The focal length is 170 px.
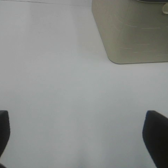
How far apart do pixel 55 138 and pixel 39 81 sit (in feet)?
0.496

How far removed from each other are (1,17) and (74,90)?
0.379 meters

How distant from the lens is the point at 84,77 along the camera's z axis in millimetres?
453

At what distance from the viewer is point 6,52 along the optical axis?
478 millimetres

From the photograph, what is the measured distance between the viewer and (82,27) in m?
0.580

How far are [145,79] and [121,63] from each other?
0.077 meters

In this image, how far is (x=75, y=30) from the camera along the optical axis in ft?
1.862

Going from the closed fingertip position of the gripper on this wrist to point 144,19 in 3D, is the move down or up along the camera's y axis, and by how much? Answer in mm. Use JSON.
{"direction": "up", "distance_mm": 165}

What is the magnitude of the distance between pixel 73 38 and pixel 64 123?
0.930 ft

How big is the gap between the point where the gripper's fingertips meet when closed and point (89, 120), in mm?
266

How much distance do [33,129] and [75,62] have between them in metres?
0.210

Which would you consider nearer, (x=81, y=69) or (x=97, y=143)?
(x=97, y=143)

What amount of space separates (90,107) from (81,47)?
205mm

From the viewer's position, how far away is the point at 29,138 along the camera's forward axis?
1.136 ft

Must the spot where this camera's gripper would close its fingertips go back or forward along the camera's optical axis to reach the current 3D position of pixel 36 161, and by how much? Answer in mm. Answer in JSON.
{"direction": "forward", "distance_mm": 202}

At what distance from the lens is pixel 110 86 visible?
44.2 centimetres

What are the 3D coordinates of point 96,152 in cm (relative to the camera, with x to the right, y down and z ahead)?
(2.3, 13.1, 34.3)

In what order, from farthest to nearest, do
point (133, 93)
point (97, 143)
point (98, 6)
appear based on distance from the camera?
1. point (98, 6)
2. point (133, 93)
3. point (97, 143)

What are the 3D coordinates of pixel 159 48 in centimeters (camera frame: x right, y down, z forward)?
(19.4, -9.1, 46.0)

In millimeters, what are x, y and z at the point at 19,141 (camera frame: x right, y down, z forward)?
(-125, 111, 341)

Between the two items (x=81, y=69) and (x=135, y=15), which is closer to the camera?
(x=135, y=15)

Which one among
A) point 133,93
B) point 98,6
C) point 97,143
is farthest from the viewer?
point 98,6

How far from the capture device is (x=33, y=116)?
1.229ft

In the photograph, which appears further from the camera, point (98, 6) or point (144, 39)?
point (98, 6)

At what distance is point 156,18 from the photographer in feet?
1.242

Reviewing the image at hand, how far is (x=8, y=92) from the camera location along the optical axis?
0.404 m

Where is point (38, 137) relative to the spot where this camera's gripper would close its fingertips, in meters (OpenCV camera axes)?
(-0.085, 0.078, 0.229)
